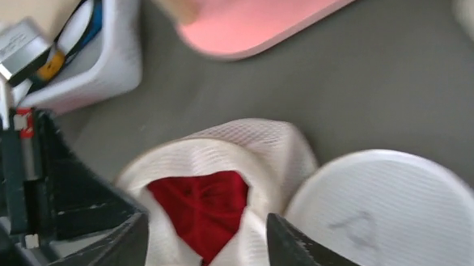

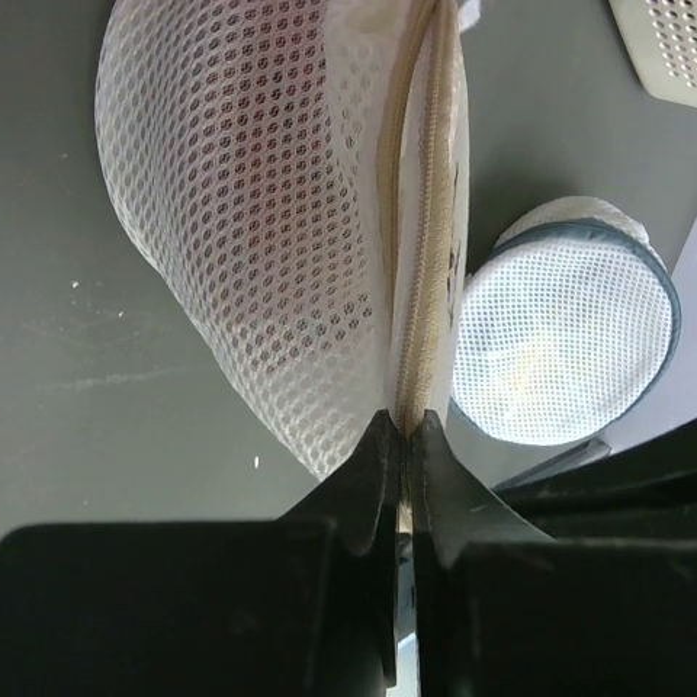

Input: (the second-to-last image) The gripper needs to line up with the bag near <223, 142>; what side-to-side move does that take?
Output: 1.1 cm right
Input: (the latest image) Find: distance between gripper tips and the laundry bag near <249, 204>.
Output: approx. 8.0 cm
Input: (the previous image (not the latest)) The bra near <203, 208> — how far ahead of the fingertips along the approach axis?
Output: approx. 9.7 cm
